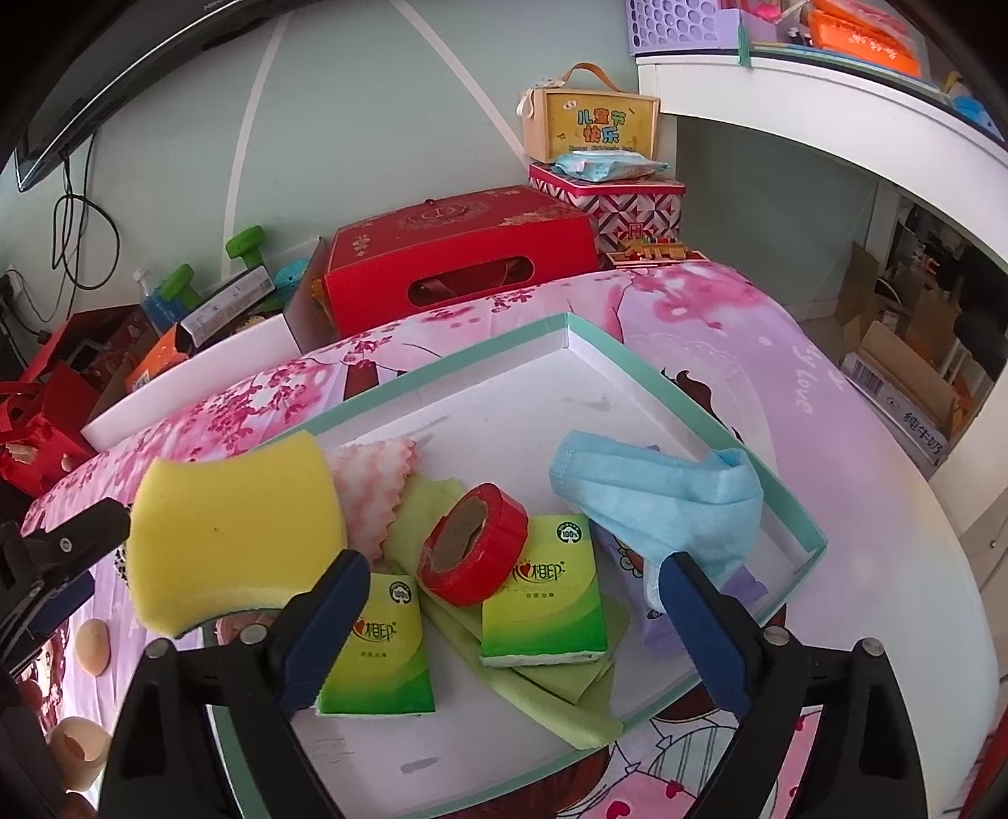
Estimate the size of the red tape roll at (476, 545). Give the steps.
True size ≈ 5.1 cm
Edge pixels: (439, 599), (509, 496)
Size in pixels = √((509 - 439)² + (599 - 496)²) = 125 px
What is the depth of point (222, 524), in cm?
11.2
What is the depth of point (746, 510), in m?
0.105
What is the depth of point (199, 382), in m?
0.334
